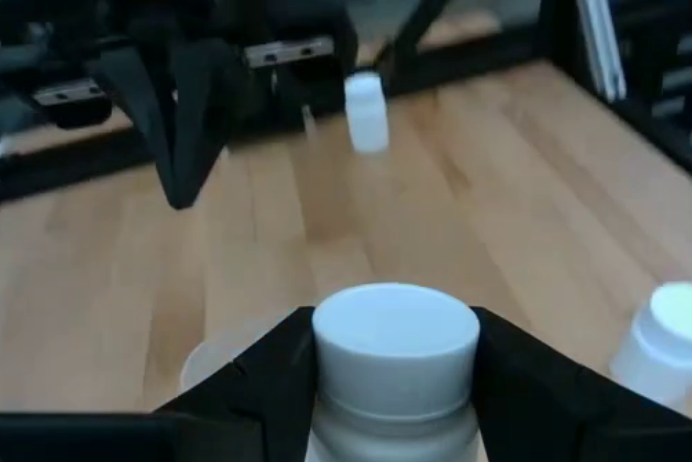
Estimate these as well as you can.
After mirroring the image left-to-right, which would appear higher, the bottle near (394, 440) or the cap near (394, 330)?
the cap
After mirroring the image top-to-bottom, which would appear higher, the bottle near (394, 440) or the cap near (394, 330)?
the bottle
